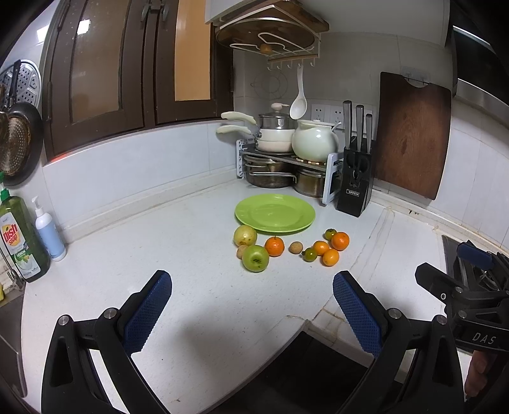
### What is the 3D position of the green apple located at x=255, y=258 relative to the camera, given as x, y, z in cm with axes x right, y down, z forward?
(0.5, 7.4, 34.1)

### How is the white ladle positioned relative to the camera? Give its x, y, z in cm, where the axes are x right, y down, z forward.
(17.0, -39.2, 61.4)

